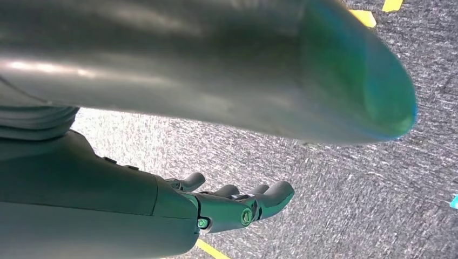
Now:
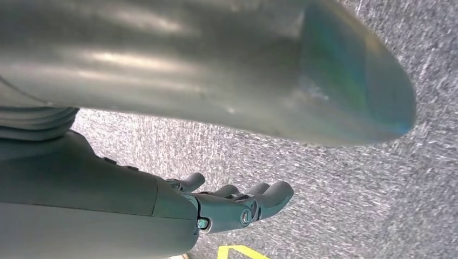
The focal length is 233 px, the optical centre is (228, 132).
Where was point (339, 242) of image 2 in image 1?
out of view
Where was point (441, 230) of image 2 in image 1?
out of view
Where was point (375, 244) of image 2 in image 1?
out of view
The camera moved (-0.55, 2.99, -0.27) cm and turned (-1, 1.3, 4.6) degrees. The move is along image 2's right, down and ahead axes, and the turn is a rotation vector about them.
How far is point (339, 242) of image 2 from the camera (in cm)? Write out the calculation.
In image 1: out of view, so can't triangulate
Estimated depth: about 40.2 cm
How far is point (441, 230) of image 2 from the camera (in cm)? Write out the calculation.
In image 1: out of view, so can't triangulate
Estimated depth: about 33.1 cm
